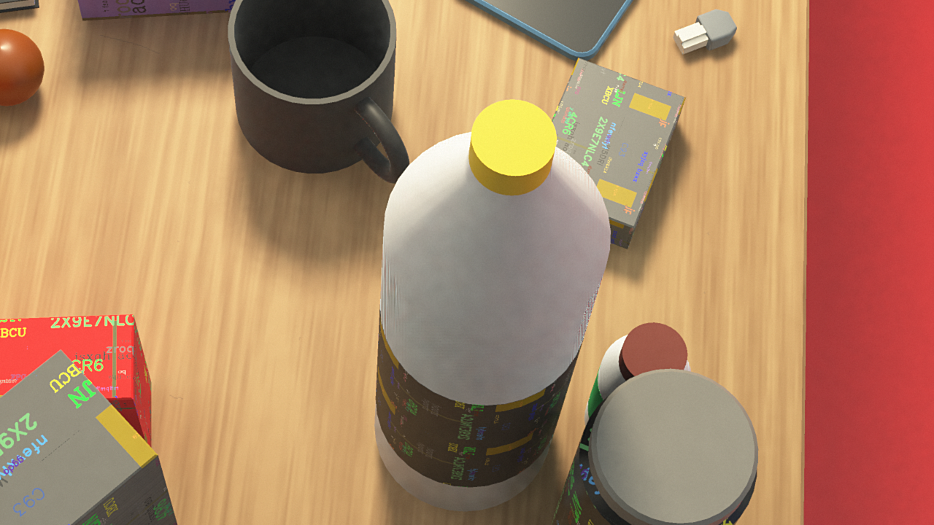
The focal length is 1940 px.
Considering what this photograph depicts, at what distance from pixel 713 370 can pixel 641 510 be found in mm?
200

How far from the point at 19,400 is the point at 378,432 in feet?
0.667

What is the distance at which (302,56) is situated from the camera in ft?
3.396

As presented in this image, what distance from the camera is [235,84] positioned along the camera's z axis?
98.1cm

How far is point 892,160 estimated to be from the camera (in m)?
1.735

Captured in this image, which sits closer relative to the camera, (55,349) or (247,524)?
(55,349)

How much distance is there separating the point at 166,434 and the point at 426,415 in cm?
17.6

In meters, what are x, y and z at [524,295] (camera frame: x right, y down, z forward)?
(0.021, 0.012, 0.720)

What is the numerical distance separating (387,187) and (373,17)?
88 millimetres

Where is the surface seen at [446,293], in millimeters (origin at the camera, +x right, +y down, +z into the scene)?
(-8, 12, 724)

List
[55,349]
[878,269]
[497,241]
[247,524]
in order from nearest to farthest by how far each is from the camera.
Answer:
1. [497,241]
2. [55,349]
3. [247,524]
4. [878,269]

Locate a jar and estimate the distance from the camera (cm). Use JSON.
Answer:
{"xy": [662, 456], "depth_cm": 80.4}

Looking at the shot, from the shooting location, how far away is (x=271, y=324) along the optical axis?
977 millimetres

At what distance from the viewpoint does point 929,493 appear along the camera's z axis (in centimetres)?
161.1

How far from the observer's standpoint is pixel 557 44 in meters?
1.044

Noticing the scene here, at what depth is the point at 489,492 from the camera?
0.920 metres

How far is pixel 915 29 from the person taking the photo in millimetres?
1792

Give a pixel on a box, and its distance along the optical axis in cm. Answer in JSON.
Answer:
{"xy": [616, 138], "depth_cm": 100.0}

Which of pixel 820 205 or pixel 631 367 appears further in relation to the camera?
pixel 820 205
